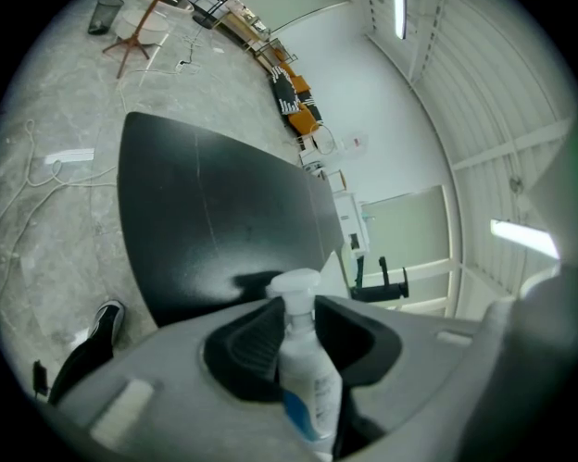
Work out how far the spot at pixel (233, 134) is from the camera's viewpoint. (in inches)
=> 43.4in
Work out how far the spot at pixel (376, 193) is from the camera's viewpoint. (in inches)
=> 89.7in
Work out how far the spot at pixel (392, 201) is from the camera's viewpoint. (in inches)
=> 86.5in
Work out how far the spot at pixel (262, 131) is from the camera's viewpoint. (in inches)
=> 60.1in
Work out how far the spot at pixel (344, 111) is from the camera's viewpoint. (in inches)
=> 82.6in
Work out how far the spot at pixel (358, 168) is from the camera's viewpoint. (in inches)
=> 90.4in
